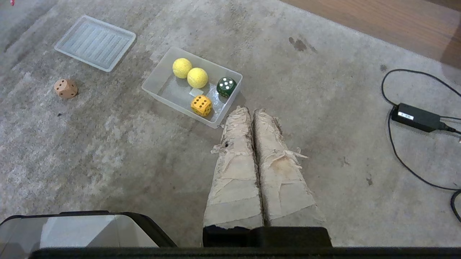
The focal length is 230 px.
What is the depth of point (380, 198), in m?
0.63
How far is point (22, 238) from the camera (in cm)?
41.4
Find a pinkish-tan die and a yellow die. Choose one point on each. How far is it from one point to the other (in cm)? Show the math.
Pinkish-tan die: pixel (66, 89), depth ≈ 76.9 cm
Yellow die: pixel (200, 104), depth ≈ 70.3 cm
Offset in the image plane ≈ 46.1 cm
Depth offset = 76.9 − 70.3 = 6.6 cm
Straight-line distance = √(offset in the image plane² + depth offset²) = √(46.1² + 6.6²) = 46.6 cm
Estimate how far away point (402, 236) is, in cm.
59.6
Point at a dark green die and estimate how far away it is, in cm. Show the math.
Location: (226, 85)
Opposite edges: (220, 94), (230, 78)
Apparent span = √((230 − 220)² + (94 − 78)²) = 19 px
Actual span ≈ 6.0 cm
Depth = focal length × actual span ÷ apparent span = 230 × 6.0 ÷ 19 = 72.6 cm
